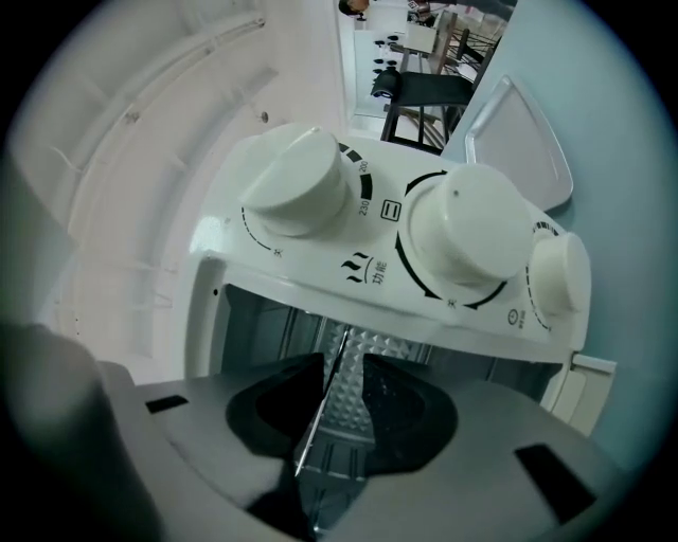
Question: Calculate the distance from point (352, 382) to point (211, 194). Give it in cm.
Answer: 34.6

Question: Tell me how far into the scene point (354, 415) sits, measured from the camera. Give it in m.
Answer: 0.271

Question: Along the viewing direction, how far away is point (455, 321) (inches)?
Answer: 1.9

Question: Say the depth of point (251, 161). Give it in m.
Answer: 0.044

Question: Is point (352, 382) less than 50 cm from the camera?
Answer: yes

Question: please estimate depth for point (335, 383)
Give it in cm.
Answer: 28.4

